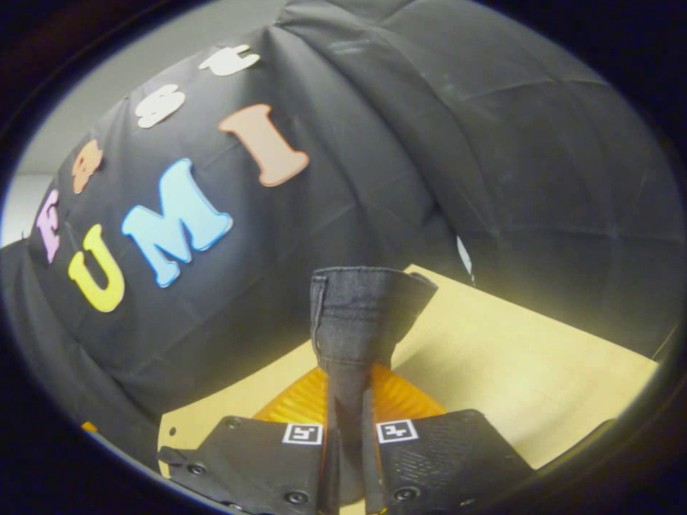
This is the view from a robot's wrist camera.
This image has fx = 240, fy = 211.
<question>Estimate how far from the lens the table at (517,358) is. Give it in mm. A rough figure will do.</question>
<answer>228 millimetres</answer>
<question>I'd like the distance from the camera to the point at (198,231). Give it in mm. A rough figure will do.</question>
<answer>572 millimetres</answer>
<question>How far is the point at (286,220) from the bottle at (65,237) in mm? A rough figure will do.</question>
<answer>not in frame</answer>
